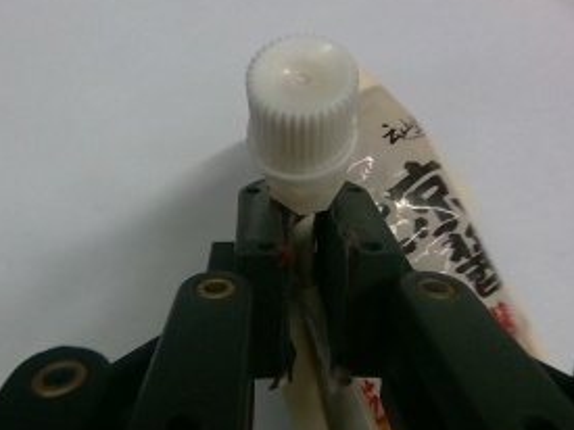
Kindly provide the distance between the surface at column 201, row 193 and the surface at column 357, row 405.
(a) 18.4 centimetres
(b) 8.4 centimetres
b
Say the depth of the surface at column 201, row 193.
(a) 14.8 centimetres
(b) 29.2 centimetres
a
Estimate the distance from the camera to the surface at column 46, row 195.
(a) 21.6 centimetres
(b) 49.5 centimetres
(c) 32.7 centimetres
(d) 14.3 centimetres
d
